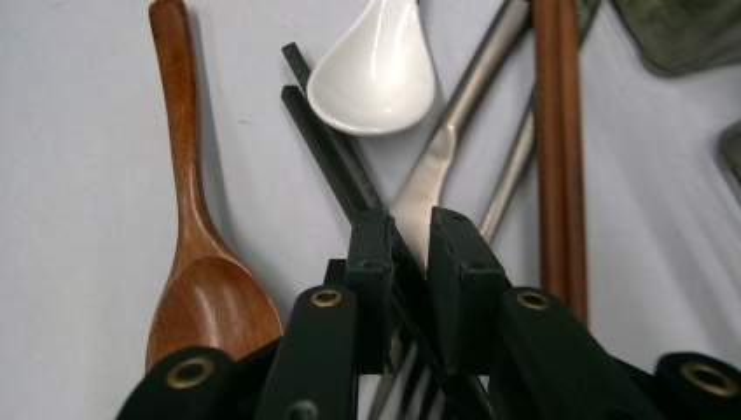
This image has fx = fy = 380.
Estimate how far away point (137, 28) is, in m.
0.16
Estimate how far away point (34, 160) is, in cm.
14.1
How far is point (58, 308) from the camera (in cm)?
12.1
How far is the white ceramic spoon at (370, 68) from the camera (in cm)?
13.2
